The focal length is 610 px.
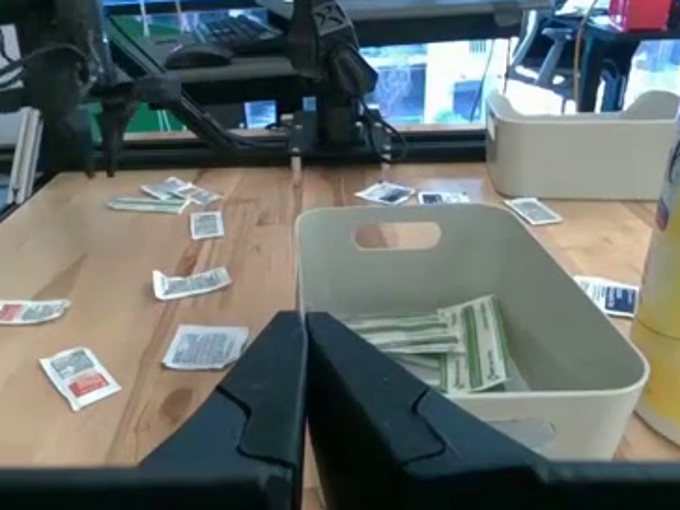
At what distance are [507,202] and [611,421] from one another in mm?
402

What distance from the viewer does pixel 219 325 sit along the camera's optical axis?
42.5cm

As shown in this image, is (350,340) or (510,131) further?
(510,131)

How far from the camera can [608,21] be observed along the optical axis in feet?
7.88

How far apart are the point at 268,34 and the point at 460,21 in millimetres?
365

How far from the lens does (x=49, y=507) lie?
1.33 inches

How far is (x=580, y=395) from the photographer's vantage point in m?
0.24

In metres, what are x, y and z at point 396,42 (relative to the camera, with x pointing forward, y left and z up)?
(1.096, -0.099, 0.382)

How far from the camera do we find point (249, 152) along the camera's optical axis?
0.74m

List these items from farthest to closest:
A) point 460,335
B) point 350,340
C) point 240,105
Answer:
point 240,105 → point 460,335 → point 350,340

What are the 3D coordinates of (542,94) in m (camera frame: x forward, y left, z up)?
(3.067, -0.967, 0.783)

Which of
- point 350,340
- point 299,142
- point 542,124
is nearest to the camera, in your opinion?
point 350,340

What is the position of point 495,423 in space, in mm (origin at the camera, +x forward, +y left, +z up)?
(250, -60, -66)

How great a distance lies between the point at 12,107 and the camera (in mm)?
575

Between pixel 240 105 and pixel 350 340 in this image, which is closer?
pixel 350 340

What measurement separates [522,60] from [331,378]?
3.36 m

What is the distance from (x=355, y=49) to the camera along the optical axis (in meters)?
0.70

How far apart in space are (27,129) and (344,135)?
38.8 centimetres

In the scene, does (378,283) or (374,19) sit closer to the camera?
(378,283)

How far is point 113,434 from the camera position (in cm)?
32.4

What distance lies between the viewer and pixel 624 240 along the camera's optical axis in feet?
1.83

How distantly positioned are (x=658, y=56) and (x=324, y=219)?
295.3 cm

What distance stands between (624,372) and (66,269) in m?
0.42
